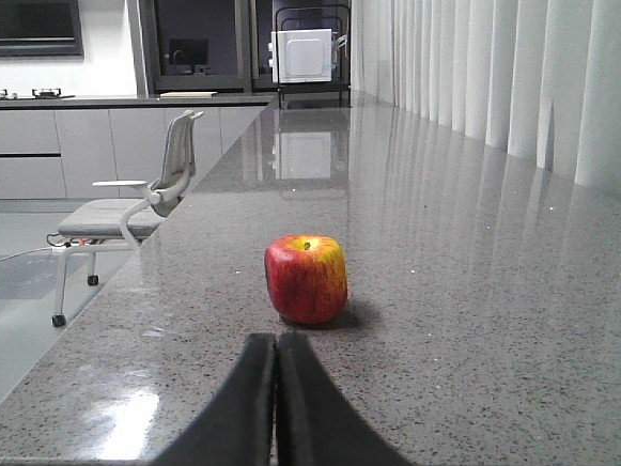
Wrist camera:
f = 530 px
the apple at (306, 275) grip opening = 6.5 cm
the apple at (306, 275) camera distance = 40.9 cm
